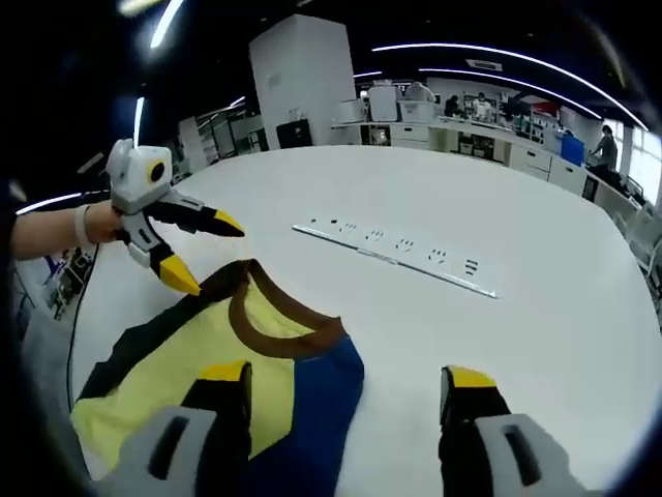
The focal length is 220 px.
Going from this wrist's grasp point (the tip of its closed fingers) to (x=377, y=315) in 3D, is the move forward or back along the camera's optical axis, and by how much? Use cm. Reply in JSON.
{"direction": "forward", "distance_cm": 6.1}

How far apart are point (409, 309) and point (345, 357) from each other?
0.074 m

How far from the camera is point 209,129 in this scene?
3.942m

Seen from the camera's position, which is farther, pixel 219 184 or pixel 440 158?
pixel 219 184

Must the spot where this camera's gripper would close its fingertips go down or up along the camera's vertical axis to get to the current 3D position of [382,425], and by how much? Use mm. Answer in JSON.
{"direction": "down", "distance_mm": 53}

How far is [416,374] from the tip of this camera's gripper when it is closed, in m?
0.053

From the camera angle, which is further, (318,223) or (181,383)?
(318,223)

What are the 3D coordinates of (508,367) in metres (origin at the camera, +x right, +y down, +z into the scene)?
(0.135, 0.083, 0.125)

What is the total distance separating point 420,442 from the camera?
10.1cm

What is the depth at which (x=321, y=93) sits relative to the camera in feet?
6.948

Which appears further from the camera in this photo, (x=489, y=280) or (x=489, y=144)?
(x=489, y=144)

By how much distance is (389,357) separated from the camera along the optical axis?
0.513ft

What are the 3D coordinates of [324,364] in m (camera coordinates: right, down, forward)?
(-0.014, 0.076, 0.153)

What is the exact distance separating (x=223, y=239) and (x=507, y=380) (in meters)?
0.427

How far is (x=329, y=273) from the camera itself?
0.784 feet

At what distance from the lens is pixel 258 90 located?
7.027ft

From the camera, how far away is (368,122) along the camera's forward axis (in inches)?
74.00

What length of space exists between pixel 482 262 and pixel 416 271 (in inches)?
3.41

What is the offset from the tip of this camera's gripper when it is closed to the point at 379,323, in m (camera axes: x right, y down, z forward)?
(0.020, -0.004, 0.055)

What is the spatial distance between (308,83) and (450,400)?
118.75 inches

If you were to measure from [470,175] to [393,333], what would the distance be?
1.595 ft

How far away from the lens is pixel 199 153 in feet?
13.189

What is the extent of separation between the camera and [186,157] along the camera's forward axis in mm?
3832

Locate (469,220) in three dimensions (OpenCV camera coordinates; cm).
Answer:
(19.5, -6.9, 29.2)

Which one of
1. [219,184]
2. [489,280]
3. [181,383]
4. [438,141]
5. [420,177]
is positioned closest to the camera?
[181,383]

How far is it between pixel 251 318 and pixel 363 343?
0.357 feet

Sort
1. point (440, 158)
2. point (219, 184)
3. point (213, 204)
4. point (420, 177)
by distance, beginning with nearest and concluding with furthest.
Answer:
point (420, 177) < point (213, 204) < point (440, 158) < point (219, 184)
